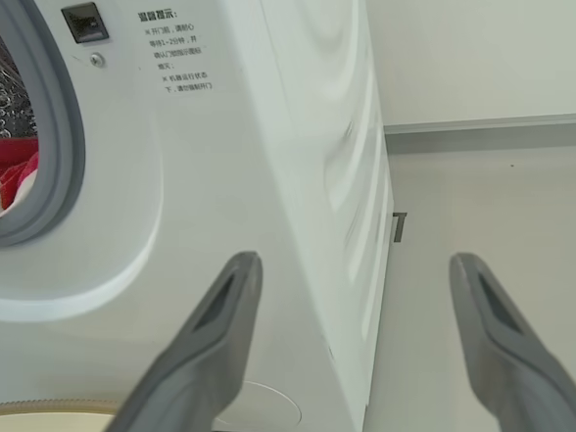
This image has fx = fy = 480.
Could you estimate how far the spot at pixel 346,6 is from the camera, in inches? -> 18.8
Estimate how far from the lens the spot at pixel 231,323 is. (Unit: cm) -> 8.3
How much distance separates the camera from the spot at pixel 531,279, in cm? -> 62.1
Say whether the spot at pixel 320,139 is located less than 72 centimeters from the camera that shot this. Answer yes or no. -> Yes.
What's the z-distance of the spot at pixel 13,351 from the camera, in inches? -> 19.4
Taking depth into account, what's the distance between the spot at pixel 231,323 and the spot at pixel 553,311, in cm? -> 60.7
